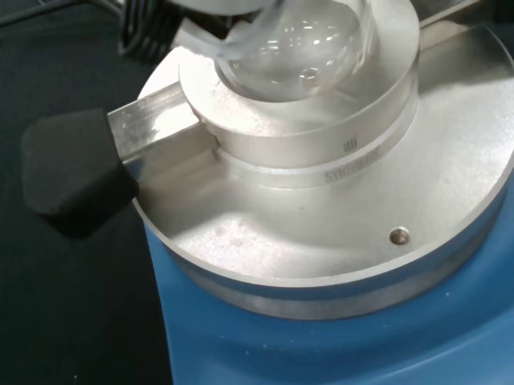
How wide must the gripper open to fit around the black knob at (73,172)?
3.0 centimeters

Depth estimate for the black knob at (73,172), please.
15.4 centimeters

